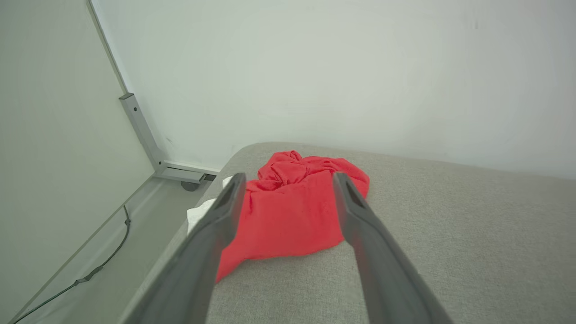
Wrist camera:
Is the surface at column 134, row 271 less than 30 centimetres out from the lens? no
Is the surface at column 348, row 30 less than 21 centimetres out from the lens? no
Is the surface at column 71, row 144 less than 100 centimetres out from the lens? yes
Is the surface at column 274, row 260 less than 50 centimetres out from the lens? yes
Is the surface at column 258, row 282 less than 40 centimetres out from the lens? yes
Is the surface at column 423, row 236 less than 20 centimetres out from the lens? no
